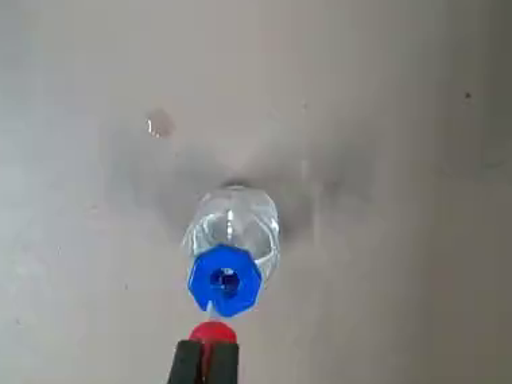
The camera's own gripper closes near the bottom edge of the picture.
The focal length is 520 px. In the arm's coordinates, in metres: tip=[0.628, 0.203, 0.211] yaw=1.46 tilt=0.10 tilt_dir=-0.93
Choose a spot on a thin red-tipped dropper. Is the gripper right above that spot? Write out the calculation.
Thin red-tipped dropper: pixel (212, 334)
Going straight down, the gripper lands at: (236, 259)
Error right in the picture: about 0.000 m
Error up in the picture: about 0.008 m (measured in the arm's xy plane; from this camera angle, the point appears below the landing spot)
Picture right, in the arm's axes = (cos(yaw), sin(yaw)) = (cos(1.46), sin(1.46)) = (0.111, 0.994)
Picture up, in the arm's axes = (-sin(yaw), cos(yaw)) = (-0.994, 0.111)
Move = error right * picture right + error up * picture up = 0.000 * (0.111, 0.994) + 0.008 * (-0.994, 0.111) = (-0.008, 0.001) m
Target = tip + move = (0.628, 0.203) + (-0.008, 0.001) = (0.620, 0.204) m
Distance to move = sqrt((-0.008)^2 + 0.001^2) = 0.008 m
Lined up (within 0.02 m)? 0.008 < 0.02, so yes
